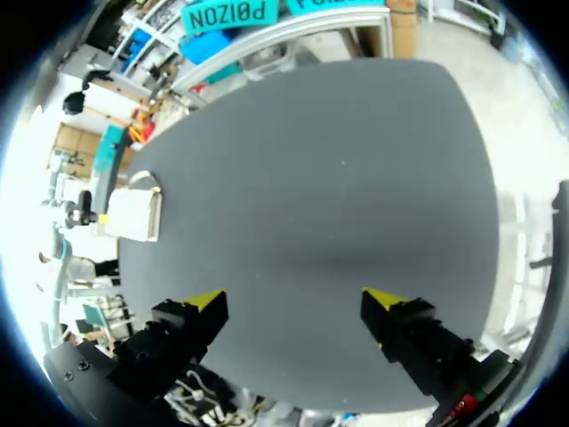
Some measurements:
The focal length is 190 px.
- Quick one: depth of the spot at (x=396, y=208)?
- 9 inches.
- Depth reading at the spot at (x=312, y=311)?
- 10 inches.
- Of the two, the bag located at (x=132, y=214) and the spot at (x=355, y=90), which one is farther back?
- The bag located at (x=132, y=214).
